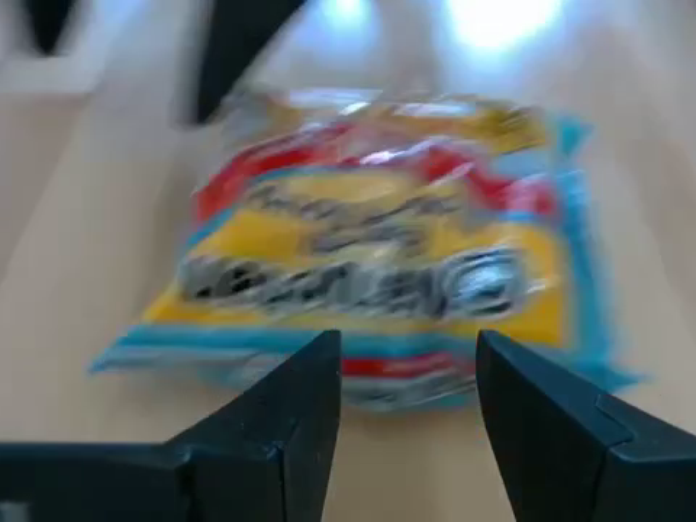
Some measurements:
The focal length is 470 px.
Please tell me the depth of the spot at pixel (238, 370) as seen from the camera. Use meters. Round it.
approx. 0.13 m

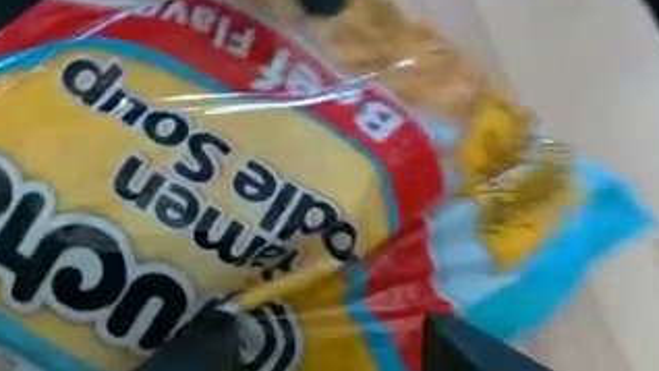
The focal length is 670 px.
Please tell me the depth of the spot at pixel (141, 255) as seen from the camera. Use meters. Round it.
approx. 0.10 m

